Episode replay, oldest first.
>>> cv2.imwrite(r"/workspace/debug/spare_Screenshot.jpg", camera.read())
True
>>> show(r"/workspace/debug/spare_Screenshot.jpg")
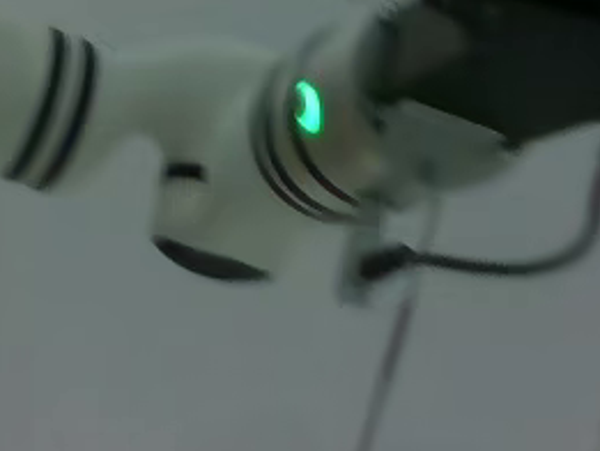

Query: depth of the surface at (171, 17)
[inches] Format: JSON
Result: {"estimate_in": 29.0}
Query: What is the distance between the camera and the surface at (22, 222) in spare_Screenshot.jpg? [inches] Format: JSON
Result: {"estimate_in": 30.0}
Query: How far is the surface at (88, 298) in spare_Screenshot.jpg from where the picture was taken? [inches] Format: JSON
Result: {"estimate_in": 30.3}
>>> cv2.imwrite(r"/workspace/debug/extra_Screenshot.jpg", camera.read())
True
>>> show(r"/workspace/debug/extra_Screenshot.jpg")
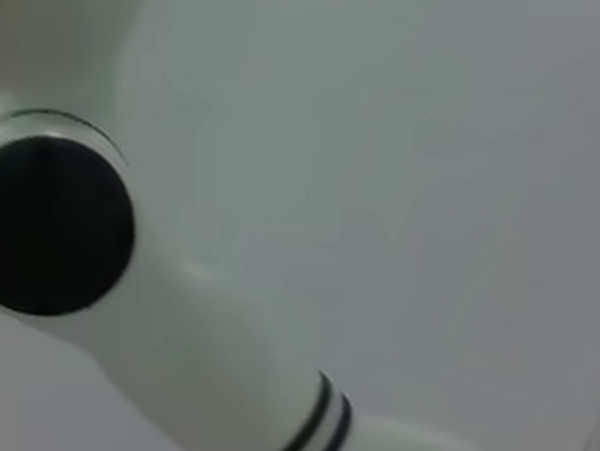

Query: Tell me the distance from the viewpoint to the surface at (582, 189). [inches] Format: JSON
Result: {"estimate_in": 29.4}
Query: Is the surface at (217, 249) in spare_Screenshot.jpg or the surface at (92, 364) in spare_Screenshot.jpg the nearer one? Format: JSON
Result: {"estimate": "surface at (217, 249) in spare_Screenshot.jpg"}
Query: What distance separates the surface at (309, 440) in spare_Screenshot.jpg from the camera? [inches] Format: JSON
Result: {"estimate_in": 31.0}
